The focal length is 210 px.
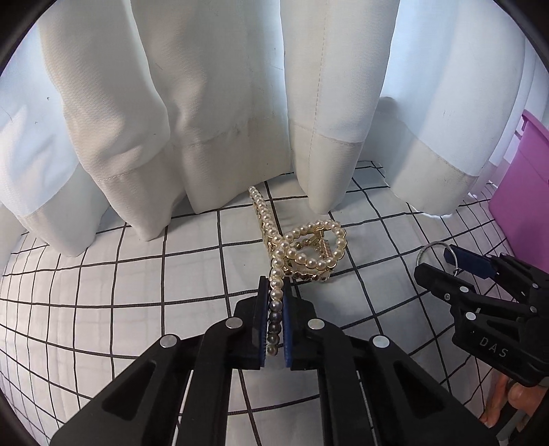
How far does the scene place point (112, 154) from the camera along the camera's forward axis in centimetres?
9.4

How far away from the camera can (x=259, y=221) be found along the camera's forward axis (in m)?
0.157

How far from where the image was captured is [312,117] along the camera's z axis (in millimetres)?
122

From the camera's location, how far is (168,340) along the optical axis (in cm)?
6.3

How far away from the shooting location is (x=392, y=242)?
6.49 inches

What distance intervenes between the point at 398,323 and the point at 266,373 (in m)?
0.098

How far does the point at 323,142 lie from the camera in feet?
0.426

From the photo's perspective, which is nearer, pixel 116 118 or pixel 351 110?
pixel 116 118

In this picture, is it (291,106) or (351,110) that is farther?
(291,106)

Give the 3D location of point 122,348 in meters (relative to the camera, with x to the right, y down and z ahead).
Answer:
(-0.106, 0.083, 0.100)

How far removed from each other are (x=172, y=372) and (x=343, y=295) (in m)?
0.117

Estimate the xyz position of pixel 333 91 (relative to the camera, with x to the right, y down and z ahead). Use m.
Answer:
(0.034, -0.081, 0.101)

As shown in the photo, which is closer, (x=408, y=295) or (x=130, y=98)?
(x=130, y=98)

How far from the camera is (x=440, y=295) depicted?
0.351ft

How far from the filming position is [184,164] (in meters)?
0.133

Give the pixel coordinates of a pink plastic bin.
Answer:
[521, 192]

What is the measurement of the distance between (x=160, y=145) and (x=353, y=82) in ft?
0.403

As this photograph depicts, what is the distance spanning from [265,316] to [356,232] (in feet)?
0.384
